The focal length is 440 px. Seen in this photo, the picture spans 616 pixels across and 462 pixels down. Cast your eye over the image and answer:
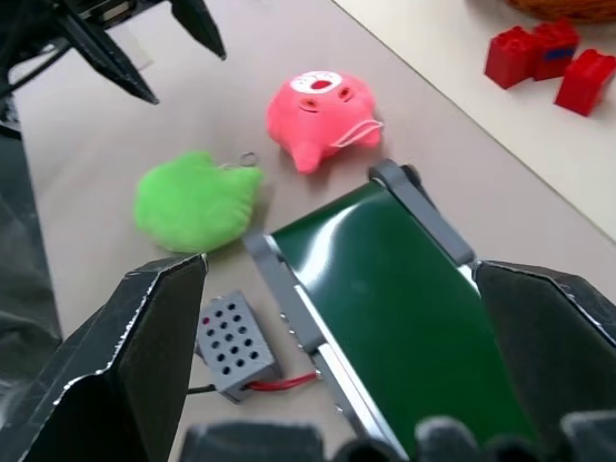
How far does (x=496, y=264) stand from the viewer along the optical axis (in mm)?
96

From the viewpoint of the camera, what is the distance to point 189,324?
0.291ft

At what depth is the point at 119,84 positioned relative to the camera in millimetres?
291

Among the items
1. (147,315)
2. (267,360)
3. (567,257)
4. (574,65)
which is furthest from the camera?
(574,65)

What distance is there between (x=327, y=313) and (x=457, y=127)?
0.23m

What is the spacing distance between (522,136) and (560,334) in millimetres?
345

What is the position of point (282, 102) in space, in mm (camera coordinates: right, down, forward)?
(-20, -105, 364)

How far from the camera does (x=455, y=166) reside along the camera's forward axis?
365 mm

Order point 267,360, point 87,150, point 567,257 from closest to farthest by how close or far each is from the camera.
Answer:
point 267,360, point 567,257, point 87,150

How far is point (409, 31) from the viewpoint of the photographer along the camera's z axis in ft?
1.55

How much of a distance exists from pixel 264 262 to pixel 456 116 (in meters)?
0.24

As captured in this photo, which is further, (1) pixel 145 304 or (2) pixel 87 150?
(2) pixel 87 150

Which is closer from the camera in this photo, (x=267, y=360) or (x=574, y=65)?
(x=267, y=360)

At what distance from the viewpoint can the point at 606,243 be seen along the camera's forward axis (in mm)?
306

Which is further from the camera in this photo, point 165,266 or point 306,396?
point 306,396

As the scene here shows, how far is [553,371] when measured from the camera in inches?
2.85

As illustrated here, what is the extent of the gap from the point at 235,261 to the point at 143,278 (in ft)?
0.88

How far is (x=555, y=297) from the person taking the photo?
7.1cm

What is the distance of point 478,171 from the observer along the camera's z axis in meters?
0.36

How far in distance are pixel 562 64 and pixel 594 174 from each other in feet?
0.37

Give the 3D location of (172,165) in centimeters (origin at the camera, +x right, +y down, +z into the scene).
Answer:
(-10.5, -5.1, 34.4)

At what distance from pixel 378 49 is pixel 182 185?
26.7 centimetres

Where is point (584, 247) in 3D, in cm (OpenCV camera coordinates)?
(19.6, 1.2, 30.7)
